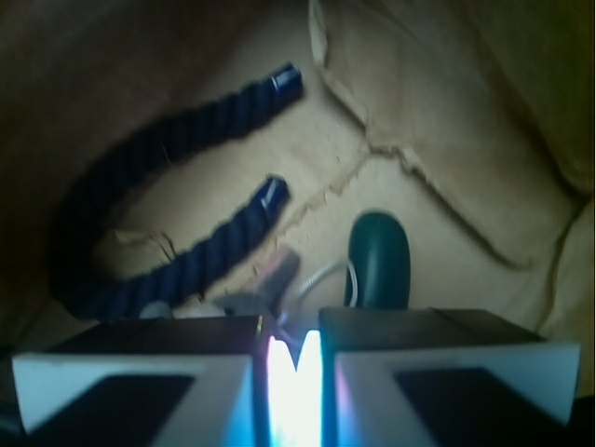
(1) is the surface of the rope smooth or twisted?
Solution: twisted
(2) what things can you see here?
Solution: there's a dark blue rope, a dark green rounded object, a small greyish thing with a thin pale loop, some crumpled brown paper and the gripper's jaws.
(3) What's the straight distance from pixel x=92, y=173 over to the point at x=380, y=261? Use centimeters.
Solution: Best guess: 12.3 centimeters.
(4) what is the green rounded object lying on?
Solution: crumpled brown paper
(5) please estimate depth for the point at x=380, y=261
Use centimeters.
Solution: Depth: 11.6 centimeters.
